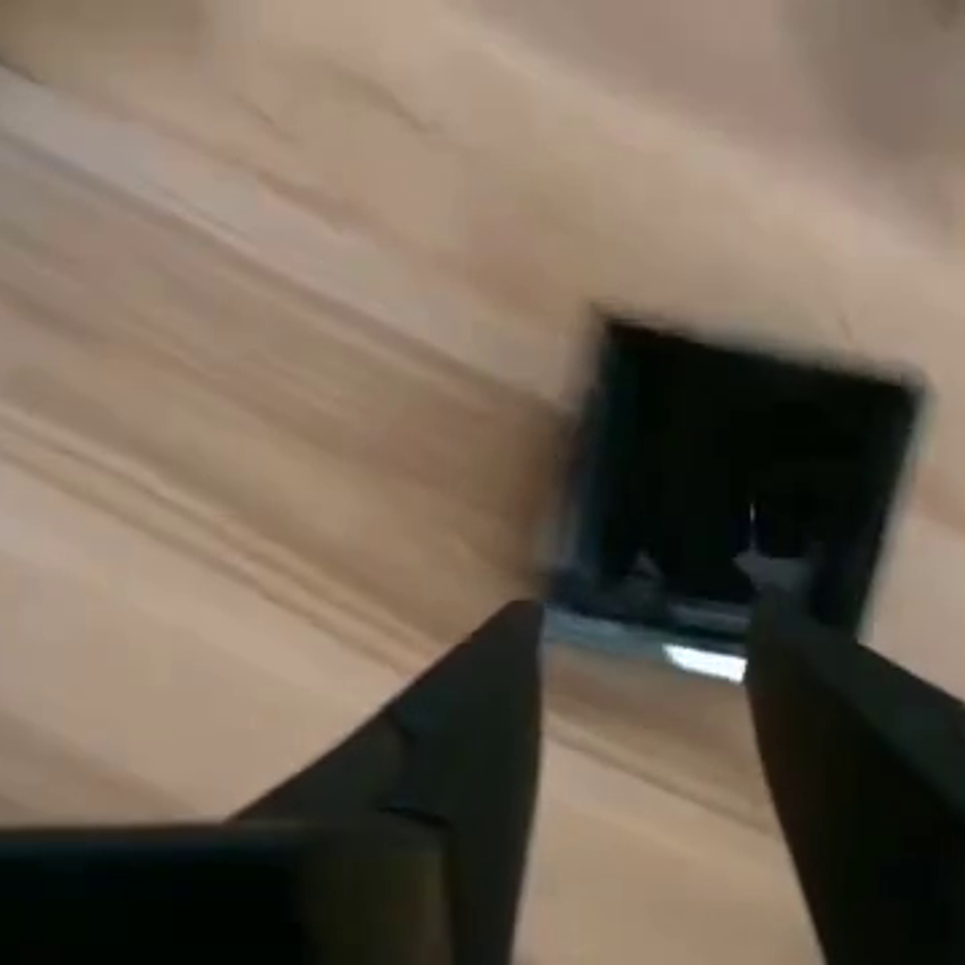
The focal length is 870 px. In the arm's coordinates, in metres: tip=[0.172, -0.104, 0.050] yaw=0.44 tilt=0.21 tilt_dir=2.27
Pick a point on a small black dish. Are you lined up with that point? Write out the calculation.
Small black dish: at (738, 443)
Spot straight below the gripper: (643, 525)
Offset right in the image ≈ 0.019 m
Offset up in the image ≈ 0.017 m
Image right, in the arm's axes = (cos(yaw), sin(yaw)) = (cos(0.44), sin(0.44)) = (0.905, 0.426)
Image up, in the arm's axes = (-sin(yaw), cos(yaw)) = (-0.426, 0.905)
Move = offset right × image right + offset up × image up = 0.019 × (0.905, 0.426) + 0.017 × (-0.426, 0.905) = (0.010, 0.023) m
Target = tip + move = (0.172, -0.104) + (0.010, 0.023) = (0.182, -0.081) m
Length of the move = √(0.010² + 0.023²) = 0.025 m
Lined up (within 0.02 m)? 0.025 ≥ 0.02, so no
